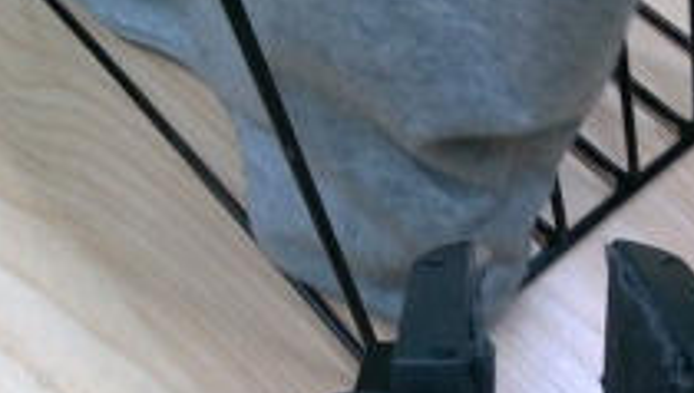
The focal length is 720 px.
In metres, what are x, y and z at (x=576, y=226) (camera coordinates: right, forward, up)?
(0.067, 0.201, -0.008)

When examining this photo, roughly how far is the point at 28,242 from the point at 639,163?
17.6 cm

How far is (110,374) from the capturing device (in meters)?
0.186

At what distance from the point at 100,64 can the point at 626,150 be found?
0.545 feet

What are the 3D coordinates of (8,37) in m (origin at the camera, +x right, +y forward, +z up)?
(-0.103, 0.250, 0.049)

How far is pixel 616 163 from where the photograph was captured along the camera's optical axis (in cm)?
21.5

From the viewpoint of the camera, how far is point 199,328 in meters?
0.192

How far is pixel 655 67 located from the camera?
0.236 meters

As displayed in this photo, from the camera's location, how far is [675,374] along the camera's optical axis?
2.70 inches

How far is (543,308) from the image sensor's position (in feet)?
0.617

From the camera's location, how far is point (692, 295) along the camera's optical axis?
7.9 cm

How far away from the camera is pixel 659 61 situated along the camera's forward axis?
23.8cm

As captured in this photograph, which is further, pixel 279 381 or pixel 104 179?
pixel 104 179

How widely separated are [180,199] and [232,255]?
0.024 meters

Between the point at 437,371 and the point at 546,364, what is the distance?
118 mm

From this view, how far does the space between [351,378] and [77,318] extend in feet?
0.233

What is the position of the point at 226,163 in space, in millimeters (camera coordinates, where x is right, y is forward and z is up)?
(-34, 220, 9)

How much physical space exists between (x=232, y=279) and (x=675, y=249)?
125 millimetres

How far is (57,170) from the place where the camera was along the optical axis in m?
0.222
